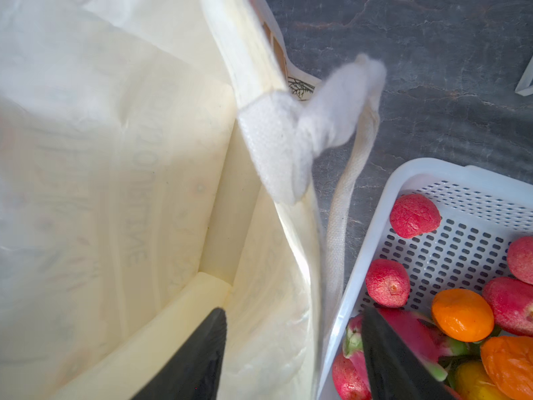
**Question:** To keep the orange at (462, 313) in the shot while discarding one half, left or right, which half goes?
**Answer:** Left.

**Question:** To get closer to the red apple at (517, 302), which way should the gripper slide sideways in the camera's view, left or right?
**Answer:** Right.

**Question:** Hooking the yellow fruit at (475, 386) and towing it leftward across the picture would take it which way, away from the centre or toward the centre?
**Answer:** Toward the centre.

